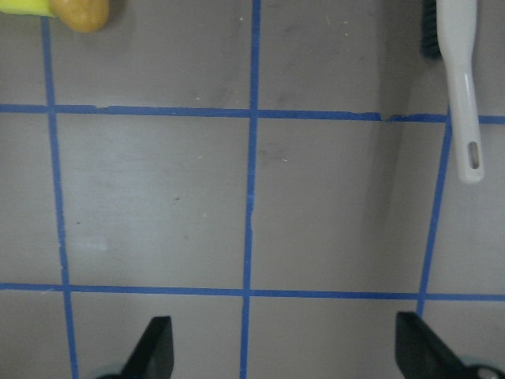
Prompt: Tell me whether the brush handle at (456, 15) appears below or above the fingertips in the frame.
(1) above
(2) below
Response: (1)

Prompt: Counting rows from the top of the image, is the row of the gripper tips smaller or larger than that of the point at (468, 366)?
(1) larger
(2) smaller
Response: (2)

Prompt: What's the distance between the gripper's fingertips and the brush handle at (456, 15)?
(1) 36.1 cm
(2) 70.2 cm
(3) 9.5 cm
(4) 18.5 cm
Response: (1)

